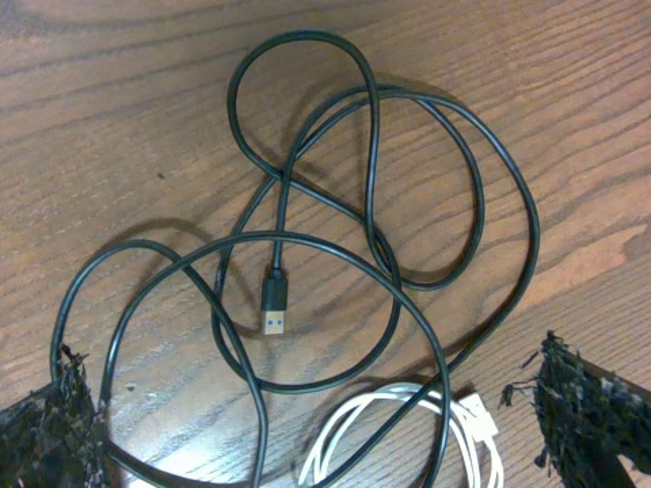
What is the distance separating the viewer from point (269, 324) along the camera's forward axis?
0.243 m

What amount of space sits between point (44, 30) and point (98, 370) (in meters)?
0.191

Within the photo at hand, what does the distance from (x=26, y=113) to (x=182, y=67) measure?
8.9 cm

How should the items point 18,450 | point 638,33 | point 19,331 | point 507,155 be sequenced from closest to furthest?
point 18,450, point 19,331, point 507,155, point 638,33

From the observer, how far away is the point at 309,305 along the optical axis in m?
0.251

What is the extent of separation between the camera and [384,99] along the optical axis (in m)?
0.265

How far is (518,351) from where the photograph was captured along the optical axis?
0.268 metres

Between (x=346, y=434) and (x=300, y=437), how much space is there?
0.086 ft

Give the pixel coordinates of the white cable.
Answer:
(467, 445)

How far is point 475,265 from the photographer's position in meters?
0.267

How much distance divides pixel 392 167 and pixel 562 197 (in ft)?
0.356

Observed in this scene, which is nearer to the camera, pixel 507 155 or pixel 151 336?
pixel 151 336

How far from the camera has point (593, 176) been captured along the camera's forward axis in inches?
11.10

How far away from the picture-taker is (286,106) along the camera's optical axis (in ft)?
0.838

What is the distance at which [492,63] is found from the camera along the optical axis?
0.279 meters

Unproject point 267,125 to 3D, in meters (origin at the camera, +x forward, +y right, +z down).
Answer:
(0.253, -0.034, -0.069)

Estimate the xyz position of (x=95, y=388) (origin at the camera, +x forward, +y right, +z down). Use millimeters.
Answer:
(231, -124, 78)

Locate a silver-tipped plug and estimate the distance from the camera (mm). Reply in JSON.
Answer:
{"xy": [275, 305], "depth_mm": 244}

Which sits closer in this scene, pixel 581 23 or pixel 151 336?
pixel 151 336
